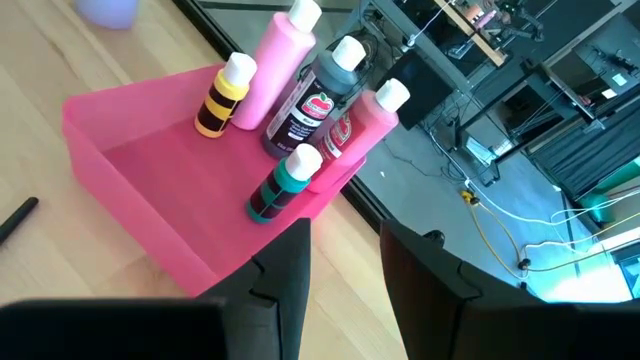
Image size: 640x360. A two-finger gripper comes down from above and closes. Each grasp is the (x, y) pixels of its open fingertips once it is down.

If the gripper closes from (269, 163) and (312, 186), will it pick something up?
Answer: Yes

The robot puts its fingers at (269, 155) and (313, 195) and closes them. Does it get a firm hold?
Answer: Yes

